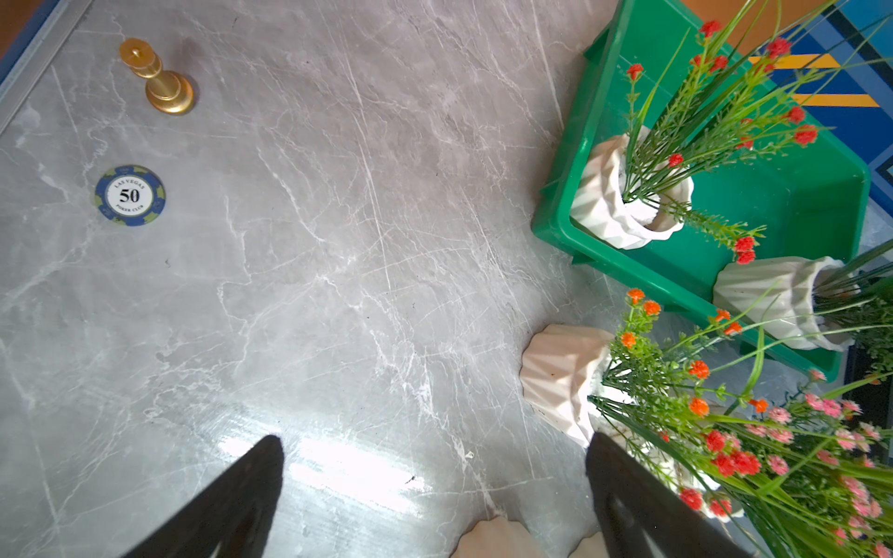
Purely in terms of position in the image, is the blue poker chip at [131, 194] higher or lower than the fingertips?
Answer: Higher.
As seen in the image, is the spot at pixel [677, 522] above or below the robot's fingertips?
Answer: Below.
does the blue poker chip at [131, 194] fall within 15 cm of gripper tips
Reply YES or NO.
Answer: NO.
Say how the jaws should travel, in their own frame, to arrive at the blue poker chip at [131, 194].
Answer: 21.6 cm to the left, 3.6 cm up and 15.9 cm forward.
